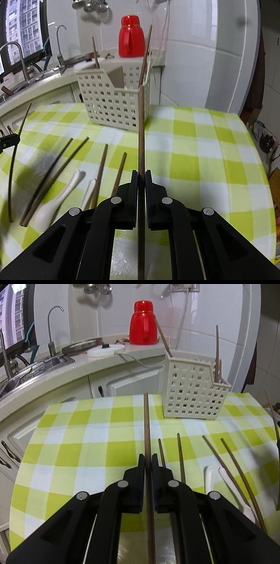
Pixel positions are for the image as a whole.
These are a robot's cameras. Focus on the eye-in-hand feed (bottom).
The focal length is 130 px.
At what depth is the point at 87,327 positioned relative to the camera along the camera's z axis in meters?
0.613

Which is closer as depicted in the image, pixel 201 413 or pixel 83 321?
pixel 201 413

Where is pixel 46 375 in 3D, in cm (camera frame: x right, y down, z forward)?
(-30.7, -15.8, 33.3)

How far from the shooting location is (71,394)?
41.5cm

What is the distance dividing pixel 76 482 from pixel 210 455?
259 mm

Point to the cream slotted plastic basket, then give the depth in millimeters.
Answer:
[192, 394], 260 millimeters

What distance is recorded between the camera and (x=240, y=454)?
228 mm

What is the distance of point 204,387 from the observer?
247 millimetres

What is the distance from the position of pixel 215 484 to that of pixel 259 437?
0.727ft

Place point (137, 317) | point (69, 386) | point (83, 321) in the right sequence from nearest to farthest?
point (69, 386) < point (137, 317) < point (83, 321)

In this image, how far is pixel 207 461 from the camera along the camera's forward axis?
0.225m

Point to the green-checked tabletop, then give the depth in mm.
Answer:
(84, 435), 280 mm

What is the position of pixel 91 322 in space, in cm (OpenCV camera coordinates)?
(-31.3, -62.7, 60.0)

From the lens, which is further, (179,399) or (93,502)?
(179,399)

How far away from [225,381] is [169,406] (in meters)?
0.148

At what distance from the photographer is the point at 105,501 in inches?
2.46

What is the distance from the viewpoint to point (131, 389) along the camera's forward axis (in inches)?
23.17

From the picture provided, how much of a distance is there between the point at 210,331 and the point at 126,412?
0.495 meters

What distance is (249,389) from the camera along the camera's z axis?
5.308ft
